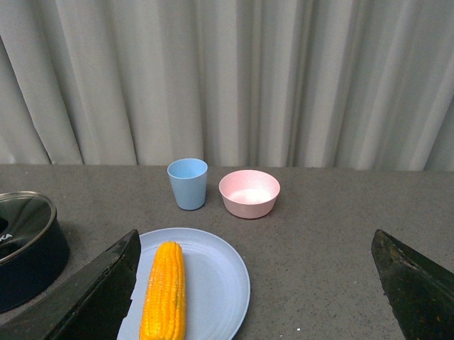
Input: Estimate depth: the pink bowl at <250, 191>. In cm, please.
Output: 61.3 cm.
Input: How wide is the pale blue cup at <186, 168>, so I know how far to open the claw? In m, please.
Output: 0.065 m.
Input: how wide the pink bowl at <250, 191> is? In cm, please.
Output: 11.3 cm.
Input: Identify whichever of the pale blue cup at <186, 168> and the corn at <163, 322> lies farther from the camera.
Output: The pale blue cup.
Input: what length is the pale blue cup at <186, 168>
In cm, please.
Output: 10.5 cm.
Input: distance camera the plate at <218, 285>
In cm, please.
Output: 40.3 cm.
